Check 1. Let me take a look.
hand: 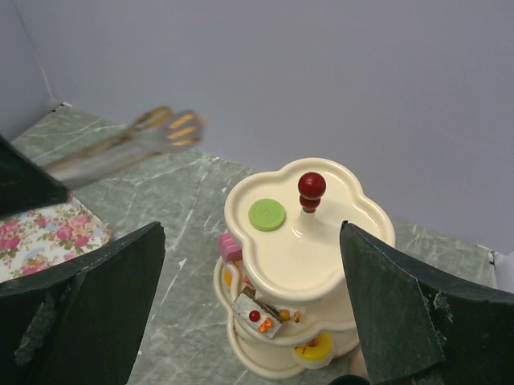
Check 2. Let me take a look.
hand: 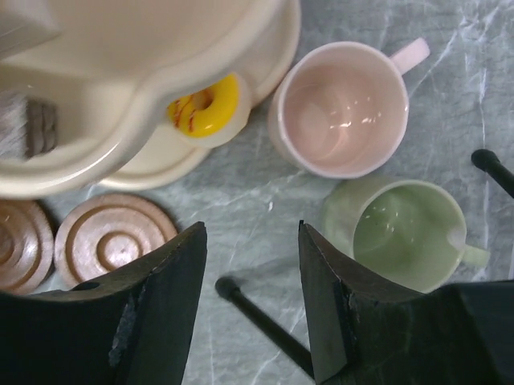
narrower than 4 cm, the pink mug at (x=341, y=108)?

no

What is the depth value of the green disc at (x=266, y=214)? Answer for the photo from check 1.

From where the picture was taken, the green disc at (x=266, y=214) is about 38.6 cm away.

